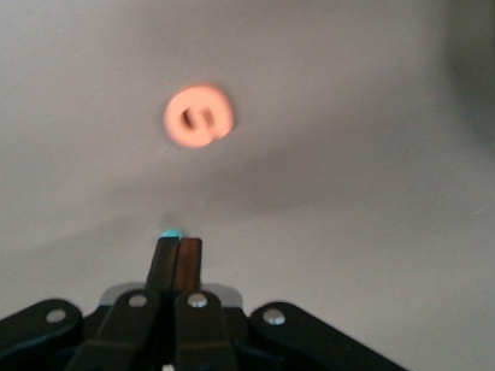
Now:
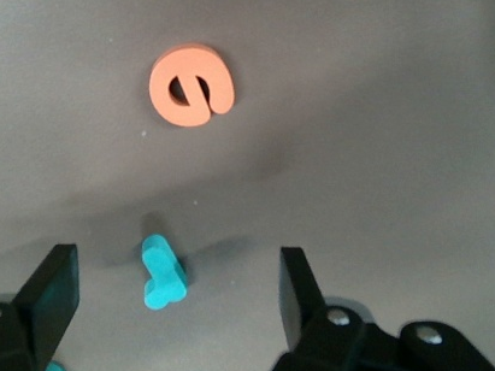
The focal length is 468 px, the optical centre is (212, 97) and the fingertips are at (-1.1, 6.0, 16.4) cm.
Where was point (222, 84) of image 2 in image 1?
[221, 115]
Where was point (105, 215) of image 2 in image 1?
[133, 212]
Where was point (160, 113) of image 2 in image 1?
[174, 136]
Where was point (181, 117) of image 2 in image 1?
[190, 140]
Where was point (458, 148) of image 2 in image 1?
[413, 169]
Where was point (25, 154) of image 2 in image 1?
[73, 165]
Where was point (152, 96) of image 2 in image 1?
[168, 124]
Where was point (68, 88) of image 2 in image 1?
[106, 115]
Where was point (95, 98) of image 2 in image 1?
[126, 123]
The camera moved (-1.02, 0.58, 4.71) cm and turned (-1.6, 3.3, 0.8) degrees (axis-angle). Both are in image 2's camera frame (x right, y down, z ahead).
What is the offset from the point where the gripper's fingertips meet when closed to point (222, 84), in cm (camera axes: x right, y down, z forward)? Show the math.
Same point in image 1: (221, 115)
Lens distortion: small
With the camera's turn undone = (221, 115) rotated by (1.6, -3.3, -0.8) degrees = (194, 102)
Disparity in x = 194 − 222 = -28 px
Pixels from centre = 194 − 212 = -18 px
Depth = (focal length × move right − pixels from centre × move ahead) / disparity = (468 × (-1.02) − (-18) × 4.71) / (-28) = (-477.36 − (-84.78)) / (-28) = -392.58 / (-28) = 14.0 cm
Right of the camera = (x − centre x) × depth / focal length = (222 − 212) × 14.0 / 468 = 0.3 cm
Down from the camera = (y − centre y) × depth / focal length = (84 − 97) × 14.0 / 468 = -0.4 cm
From the fingertips = (right, down, depth) − fingertips = (0.3, -0.4, 14.0) − (-1.1, 6.0, 16.4) = (1.4, -6.4, -2.4) cm
Is that point where the fingertips would close? no
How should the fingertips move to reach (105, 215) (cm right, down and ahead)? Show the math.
Same point in image 1: (133, 212)
Lens distortion: small
With the camera's turn undone = (133, 212) rotated by (1.6, -3.3, -0.8) degrees = (107, 201)
Disparity in y = 201 − 215 = -14 px
Pixels from centre = 201 − 97 = 104 px
Depth = (focal length × move down − pixels from centre × move ahead) / disparity = (468 × 0.58 − 104 × 4.71) / (-14) = (271.44 − 489.84) / (-14) = -218.4 / (-14) = 15.6 cm
Right of the camera = (x − centre x) × depth / focal length = (105 − 212) × 15.6 / 468 = -3.6 cm
Down from the camera = (y − centre y) × depth / focal length = (215 − 97) × 15.6 / 468 = 3.9 cm
From the fingertips = (right, down, depth) − fingertips = (-3.6, 3.9, 15.6) − (-1.1, 6.0, 16.4) = (-2.5, -2.1, -0.8) cm
Is that point where the fingertips would close? no
